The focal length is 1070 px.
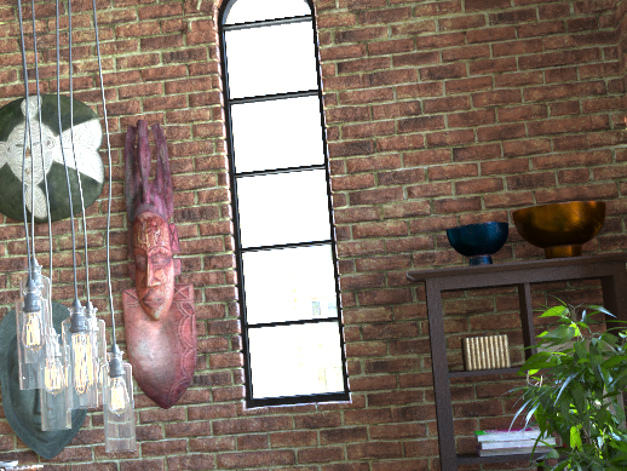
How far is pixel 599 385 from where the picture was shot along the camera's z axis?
2.84 m

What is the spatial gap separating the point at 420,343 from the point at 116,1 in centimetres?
186

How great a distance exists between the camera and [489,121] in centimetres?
419

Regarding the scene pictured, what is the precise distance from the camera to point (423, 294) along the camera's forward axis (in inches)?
163

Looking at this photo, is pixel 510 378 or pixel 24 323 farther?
pixel 510 378

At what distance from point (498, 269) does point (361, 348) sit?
671 mm

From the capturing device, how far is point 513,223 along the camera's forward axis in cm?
415

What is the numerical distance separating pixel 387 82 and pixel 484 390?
4.11ft

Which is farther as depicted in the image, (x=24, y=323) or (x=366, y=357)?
(x=366, y=357)

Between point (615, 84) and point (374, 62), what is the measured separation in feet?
3.04

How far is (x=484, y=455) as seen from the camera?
3796 millimetres

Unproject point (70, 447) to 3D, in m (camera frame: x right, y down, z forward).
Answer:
(-0.97, 0.84, 4.21)

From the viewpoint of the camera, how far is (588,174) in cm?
414

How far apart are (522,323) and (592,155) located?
2.36ft

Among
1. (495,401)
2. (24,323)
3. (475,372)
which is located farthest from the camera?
(495,401)

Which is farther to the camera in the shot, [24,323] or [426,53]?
[426,53]

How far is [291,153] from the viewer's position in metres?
4.38

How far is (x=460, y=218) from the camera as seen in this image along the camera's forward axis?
164 inches

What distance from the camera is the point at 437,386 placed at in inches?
148

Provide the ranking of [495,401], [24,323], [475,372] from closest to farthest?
[24,323], [475,372], [495,401]

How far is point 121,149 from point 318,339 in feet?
3.64

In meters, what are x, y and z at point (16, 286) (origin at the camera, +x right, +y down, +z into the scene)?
(-1.21, 0.21, 4.28)

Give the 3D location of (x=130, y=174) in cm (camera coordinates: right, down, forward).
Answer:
(-73, -24, 422)
